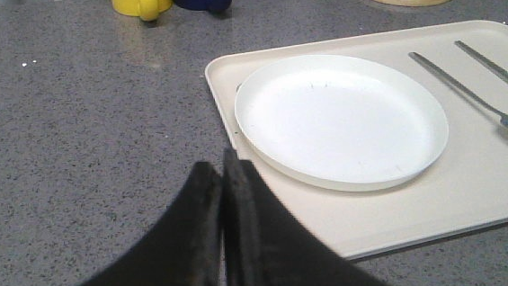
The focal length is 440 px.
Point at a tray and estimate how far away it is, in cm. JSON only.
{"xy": [458, 195], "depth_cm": 33.7}
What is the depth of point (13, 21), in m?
0.61
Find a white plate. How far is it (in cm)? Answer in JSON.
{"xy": [339, 122], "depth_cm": 40.7}
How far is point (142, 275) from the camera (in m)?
0.07
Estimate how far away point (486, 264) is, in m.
0.29
